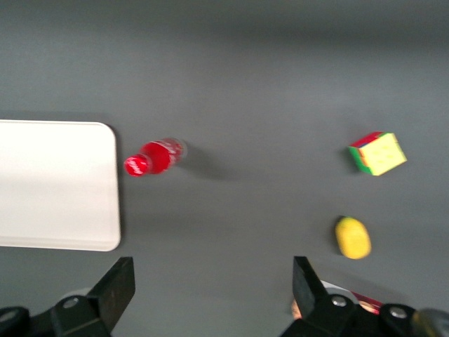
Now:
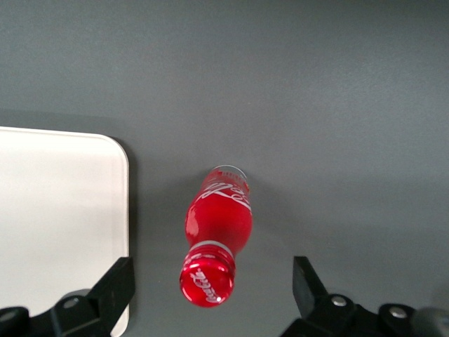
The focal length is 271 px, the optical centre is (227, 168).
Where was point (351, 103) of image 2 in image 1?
[231, 97]
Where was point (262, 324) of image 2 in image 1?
[193, 236]
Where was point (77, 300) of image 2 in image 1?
on the gripper
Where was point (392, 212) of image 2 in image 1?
[264, 160]
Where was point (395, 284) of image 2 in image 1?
[272, 206]
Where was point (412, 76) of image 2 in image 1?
[264, 80]
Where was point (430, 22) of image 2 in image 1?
[269, 50]
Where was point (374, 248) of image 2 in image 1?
[256, 183]
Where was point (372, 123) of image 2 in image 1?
[244, 108]
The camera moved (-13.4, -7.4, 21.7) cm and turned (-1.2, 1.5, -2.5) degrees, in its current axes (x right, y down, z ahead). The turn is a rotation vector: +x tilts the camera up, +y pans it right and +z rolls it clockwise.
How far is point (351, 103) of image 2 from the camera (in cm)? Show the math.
Match in image 1: (231, 97)
Lens distortion: small
Without the rotation = (231, 97) rotated by (1.2, -1.5, 2.5) degrees = (227, 91)
Disparity in x = 227 - 351 = -124 px
Pixels from centre = 227 - 227 = 0 px
Depth = (focal length * move right - pixels from centre * move ahead) / disparity = (271 * (-13.4) - 0 * 21.7) / (-124) = (-3631.4 - 0) / (-124) = -3631.4 / (-124) = 29.3 cm
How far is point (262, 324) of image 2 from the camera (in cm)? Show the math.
Match in image 1: (193, 236)
Lens distortion: small
Without the rotation = (193, 236) rotated by (1.2, -1.5, 2.5) degrees = (183, 229)
Disparity in y = 229 - 324 = -95 px
Pixels from centre = 229 - 168 = 61 px
Depth = (focal length * move down - pixels from centre * move ahead) / disparity = (271 * (-7.4) - 61 * 21.7) / (-95) = (-2005.4 - 1323.7) / (-95) = -3329.1 / (-95) = 35.0 cm
